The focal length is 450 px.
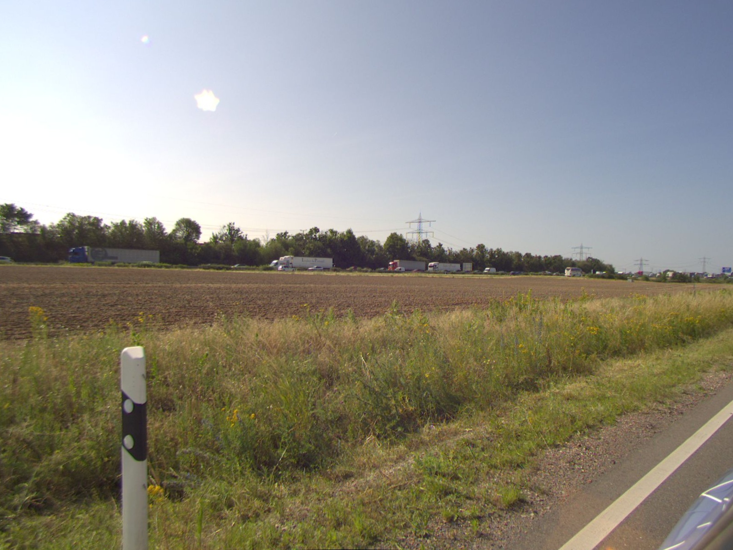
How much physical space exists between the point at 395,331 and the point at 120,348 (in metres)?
4.16

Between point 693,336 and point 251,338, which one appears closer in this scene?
point 251,338

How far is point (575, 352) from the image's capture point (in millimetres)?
8571

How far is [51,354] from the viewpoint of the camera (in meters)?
5.00

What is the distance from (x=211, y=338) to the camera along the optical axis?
593 cm

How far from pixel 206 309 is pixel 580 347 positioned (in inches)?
348

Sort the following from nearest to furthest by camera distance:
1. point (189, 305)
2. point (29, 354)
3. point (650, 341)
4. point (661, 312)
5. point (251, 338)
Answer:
point (29, 354), point (251, 338), point (650, 341), point (189, 305), point (661, 312)

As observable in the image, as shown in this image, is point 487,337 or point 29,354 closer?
point 29,354

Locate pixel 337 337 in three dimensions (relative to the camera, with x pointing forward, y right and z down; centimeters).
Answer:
(710, -45, 94)

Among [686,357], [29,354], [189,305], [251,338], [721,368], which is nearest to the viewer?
[29,354]

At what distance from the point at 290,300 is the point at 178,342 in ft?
31.0

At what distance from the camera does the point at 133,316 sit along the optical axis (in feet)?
32.9

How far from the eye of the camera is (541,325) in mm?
8565

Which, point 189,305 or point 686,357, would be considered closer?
point 686,357

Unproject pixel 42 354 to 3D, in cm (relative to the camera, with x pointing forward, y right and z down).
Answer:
(499, -364, 85)

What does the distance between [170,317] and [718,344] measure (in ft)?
40.9

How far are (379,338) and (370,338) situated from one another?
15 centimetres

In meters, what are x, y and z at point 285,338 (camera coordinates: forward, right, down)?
(6.32, -1.14, 0.86)

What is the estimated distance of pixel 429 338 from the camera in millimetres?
7243

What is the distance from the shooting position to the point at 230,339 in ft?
19.7

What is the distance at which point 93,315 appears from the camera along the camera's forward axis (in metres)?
9.93

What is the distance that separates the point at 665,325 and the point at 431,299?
834 centimetres

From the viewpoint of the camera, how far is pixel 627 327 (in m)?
10.8
